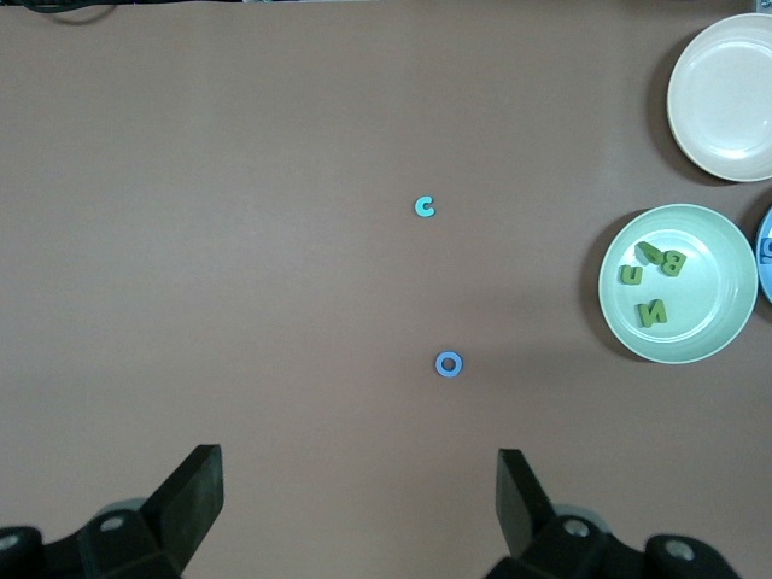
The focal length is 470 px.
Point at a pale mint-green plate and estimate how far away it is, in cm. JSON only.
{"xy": [708, 300], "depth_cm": 59.6}
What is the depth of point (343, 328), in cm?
60.0
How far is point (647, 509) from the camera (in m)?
0.616
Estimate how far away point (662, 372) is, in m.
0.607
